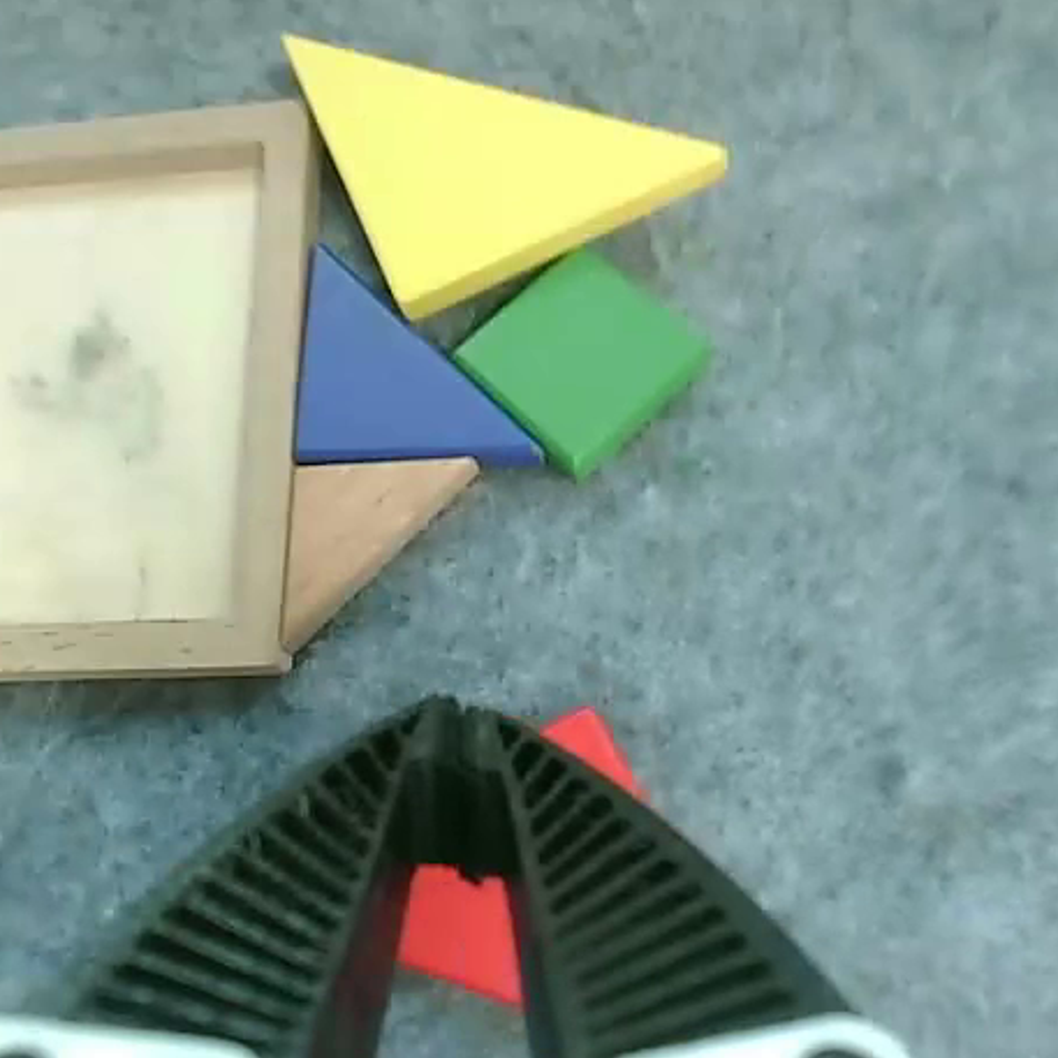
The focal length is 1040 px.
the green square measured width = 3.5 centimetres.
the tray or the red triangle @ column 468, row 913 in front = The red triangle.
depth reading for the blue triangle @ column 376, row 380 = 19.8 centimetres.
